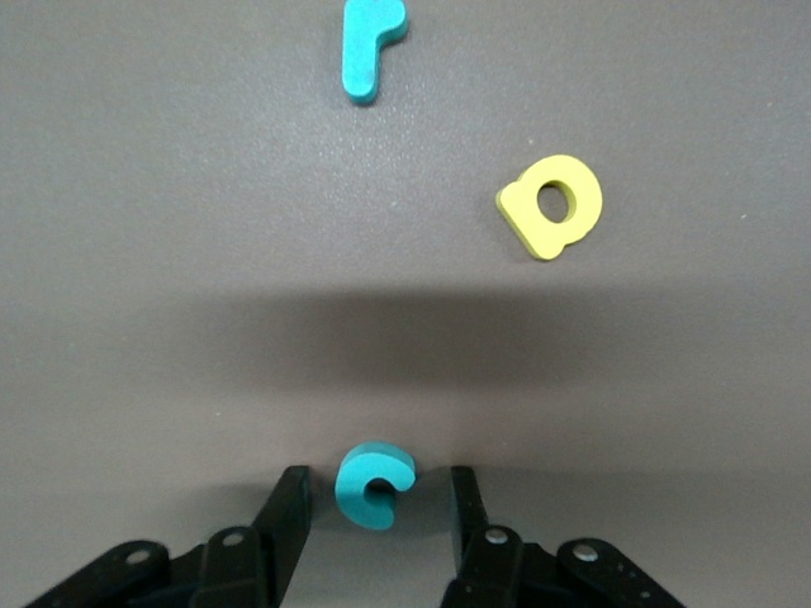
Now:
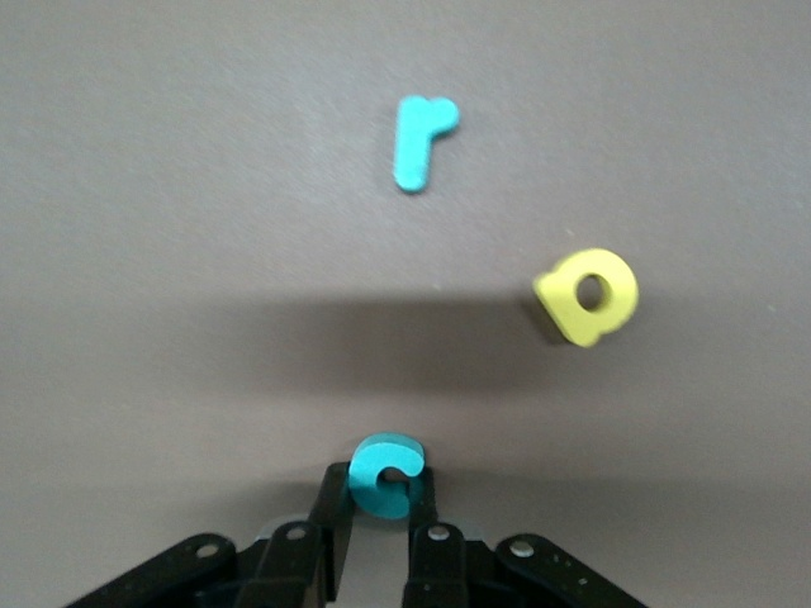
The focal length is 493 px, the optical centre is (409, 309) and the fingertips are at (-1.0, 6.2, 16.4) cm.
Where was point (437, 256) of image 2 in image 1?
[393, 172]
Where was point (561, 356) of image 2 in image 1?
[528, 274]
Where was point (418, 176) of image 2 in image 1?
[367, 83]
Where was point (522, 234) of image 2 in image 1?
[481, 145]
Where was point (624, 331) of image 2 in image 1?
[589, 238]
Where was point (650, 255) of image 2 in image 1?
[615, 161]
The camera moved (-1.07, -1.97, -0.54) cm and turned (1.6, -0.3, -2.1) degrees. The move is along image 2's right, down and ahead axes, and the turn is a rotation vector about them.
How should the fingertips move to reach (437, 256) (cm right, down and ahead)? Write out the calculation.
Match in image 1: (393, 172)
Lens distortion: small
Corrected for the turn = (393, 172) rotated by (-1.6, 0.3, 2.1) degrees = (400, 186)
Parallax in y = 186 - 256 = -70 px
Pixels from centre = 186 - 309 = -123 px
Depth = (focal length × move down - pixels from centre × move ahead) / parallax = (493 × (-1.97) - (-123) × (-0.54)) / (-70) = (-971.21 - 66.42) / (-70) = -1037.63 / (-70) = 14.8 cm
Right of the camera = (x - centre x) × depth / focal length = (437 - 409) × 14.8 / 493 = 0.8 cm
Down from the camera = (y - centre y) × depth / focal length = (256 - 309) × 14.8 / 493 = -1.6 cm
From the fingertips = (right, down, depth) - fingertips = (0.8, -1.6, 14.8) - (-1.0, 6.2, 16.4) = (1.8, -7.8, -1.6) cm
If I closed now, would that point be between the fingertips? no
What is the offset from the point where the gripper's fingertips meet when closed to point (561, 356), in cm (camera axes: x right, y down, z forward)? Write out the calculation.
Match in image 1: (528, 274)
Lens distortion: small
Corrected for the turn = (528, 274) rotated by (-1.6, 0.3, 2.1) degrees = (532, 292)
Parallax in y = 292 - 356 = -64 px
Pixels from centre = 292 - 309 = -17 px
Depth = (focal length × move down - pixels from centre × move ahead) / parallax = (493 × (-1.97) - (-17) × (-0.54)) / (-64) = (-971.21 - 9.18) / (-64) = -980.39 / (-64) = 15.3 cm
Right of the camera = (x - centre x) × depth / focal length = (561 - 409) × 15.3 / 493 = 4.7 cm
Down from the camera = (y - centre y) × depth / focal length = (356 - 309) × 15.3 / 493 = 1.5 cm
From the fingertips = (right, down, depth) - fingertips = (4.7, 1.5, 15.3) - (-1.0, 6.2, 16.4) = (5.7, -4.7, -1.1) cm
If I closed now, would that point be between the fingertips? no
